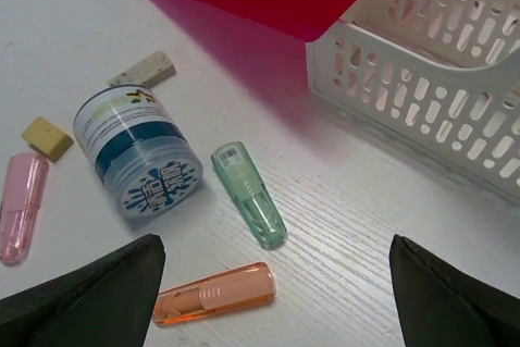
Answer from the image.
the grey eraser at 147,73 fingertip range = 0.263 m
